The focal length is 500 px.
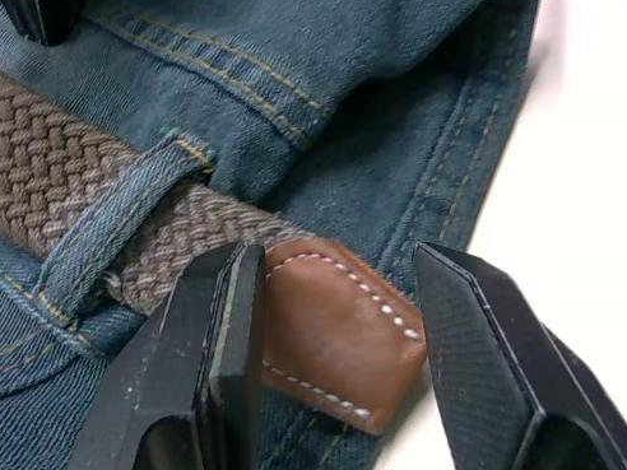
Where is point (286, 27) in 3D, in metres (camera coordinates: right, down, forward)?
(-0.007, -0.049, 0.120)

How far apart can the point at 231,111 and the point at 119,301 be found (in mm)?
48

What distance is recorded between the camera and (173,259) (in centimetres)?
10.4

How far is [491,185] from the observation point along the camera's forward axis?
12.8 cm

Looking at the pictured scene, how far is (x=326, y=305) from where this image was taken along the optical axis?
9.7 cm

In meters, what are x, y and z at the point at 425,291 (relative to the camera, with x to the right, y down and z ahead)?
(0.021, 0.010, 0.093)

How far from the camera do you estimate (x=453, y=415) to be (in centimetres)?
7.7

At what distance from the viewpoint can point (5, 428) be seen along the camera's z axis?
0.321 ft

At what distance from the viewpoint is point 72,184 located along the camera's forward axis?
11.3 cm

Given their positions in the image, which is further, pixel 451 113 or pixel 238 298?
pixel 451 113

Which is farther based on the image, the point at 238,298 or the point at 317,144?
the point at 317,144

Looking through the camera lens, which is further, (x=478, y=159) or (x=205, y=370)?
(x=478, y=159)

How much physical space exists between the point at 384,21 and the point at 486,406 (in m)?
0.09

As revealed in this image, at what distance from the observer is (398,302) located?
0.320 feet

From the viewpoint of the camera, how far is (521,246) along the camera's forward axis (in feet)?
0.40

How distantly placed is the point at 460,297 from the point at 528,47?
82 millimetres

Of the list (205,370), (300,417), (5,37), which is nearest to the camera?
(205,370)

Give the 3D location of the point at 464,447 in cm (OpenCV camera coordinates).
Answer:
(2.2, 3.1, 7.2)

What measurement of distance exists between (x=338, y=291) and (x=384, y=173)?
0.04 meters

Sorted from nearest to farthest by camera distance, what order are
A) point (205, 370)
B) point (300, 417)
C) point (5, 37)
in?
1. point (205, 370)
2. point (300, 417)
3. point (5, 37)

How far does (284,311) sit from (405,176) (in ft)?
0.16

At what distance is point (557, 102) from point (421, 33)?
4.8 cm

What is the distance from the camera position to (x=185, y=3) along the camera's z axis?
0.15 m
